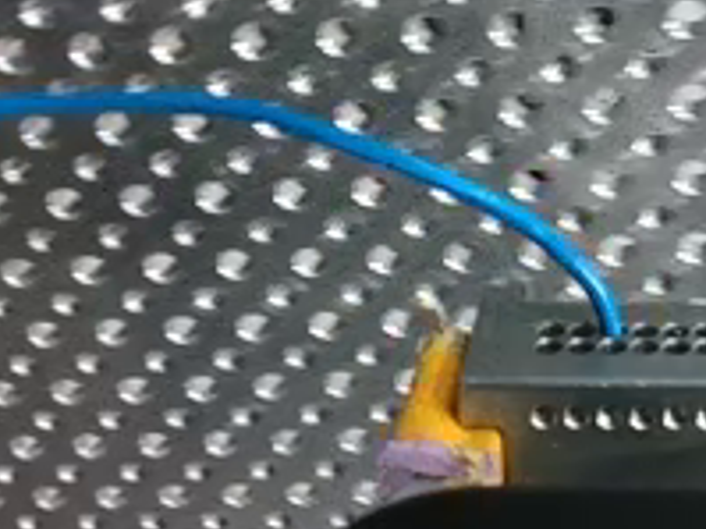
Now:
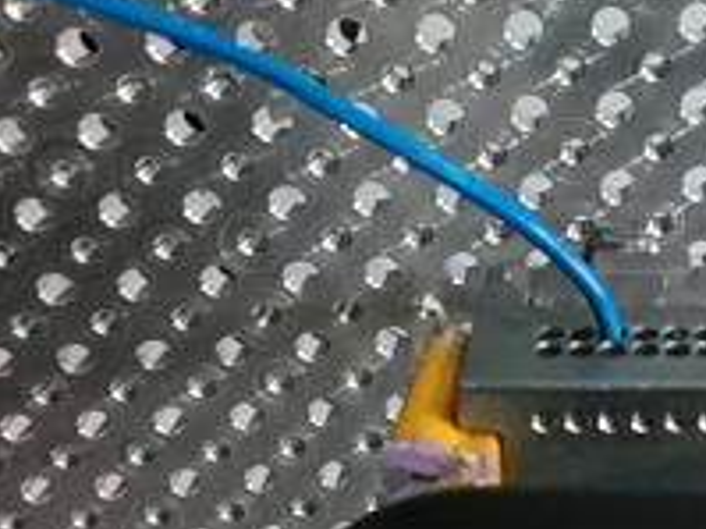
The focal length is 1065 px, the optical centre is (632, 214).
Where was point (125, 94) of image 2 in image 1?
out of view
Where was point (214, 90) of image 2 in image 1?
out of view
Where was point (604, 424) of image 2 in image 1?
moved
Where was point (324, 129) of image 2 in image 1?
out of view
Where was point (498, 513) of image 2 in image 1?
on the gripper
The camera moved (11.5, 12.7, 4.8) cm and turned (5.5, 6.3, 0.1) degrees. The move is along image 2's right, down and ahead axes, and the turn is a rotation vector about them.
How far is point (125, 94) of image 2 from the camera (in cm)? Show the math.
Same point in image 1: out of view, so can't triangulate
Depth ≈ 24.7 cm
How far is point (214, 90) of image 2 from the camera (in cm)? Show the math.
Same point in image 1: out of view, so can't triangulate
Depth ≈ 24.7 cm
